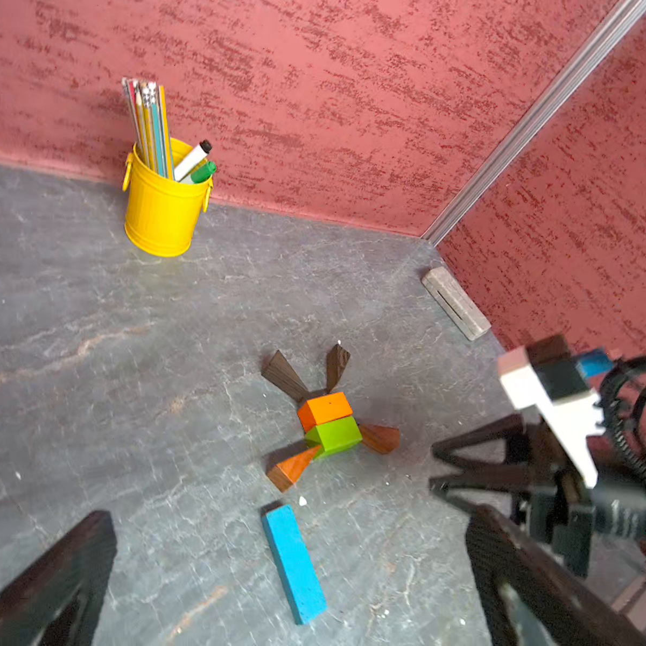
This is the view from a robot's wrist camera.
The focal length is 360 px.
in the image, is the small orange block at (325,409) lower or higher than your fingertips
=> higher
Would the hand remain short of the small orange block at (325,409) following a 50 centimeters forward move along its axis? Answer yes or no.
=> no
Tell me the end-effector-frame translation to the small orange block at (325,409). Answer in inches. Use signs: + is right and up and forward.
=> 1.7, -8.1, 11.5
